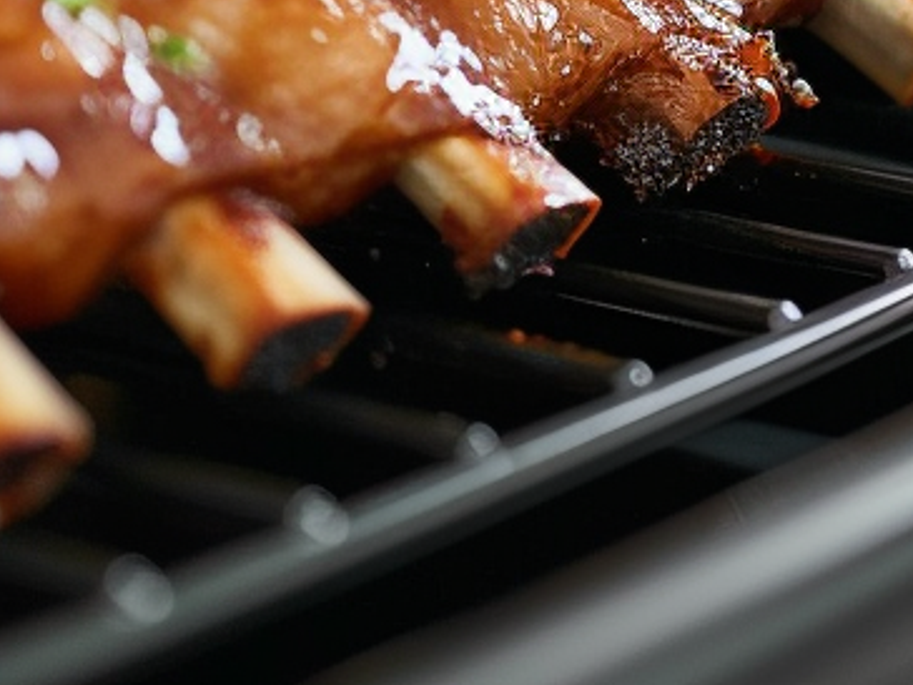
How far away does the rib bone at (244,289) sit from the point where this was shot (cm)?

58.7

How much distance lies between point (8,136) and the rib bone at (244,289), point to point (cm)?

3.3

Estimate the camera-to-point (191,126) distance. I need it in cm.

59.9

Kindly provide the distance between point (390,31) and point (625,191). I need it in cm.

7.5

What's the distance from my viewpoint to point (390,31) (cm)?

62.3

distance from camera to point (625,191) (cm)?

68.6

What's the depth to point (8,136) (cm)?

58.3

